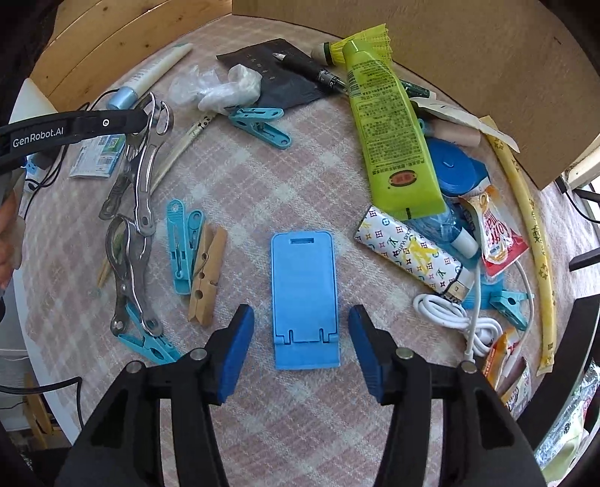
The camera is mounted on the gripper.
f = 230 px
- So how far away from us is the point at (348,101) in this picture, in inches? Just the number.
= 6.4
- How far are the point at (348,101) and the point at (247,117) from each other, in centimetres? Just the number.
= 8.6
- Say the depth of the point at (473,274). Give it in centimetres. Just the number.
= 11.1
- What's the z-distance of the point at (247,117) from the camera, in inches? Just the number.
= 5.4
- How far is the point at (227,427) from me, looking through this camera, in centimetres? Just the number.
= 11.0
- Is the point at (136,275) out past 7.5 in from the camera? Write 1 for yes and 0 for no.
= 0
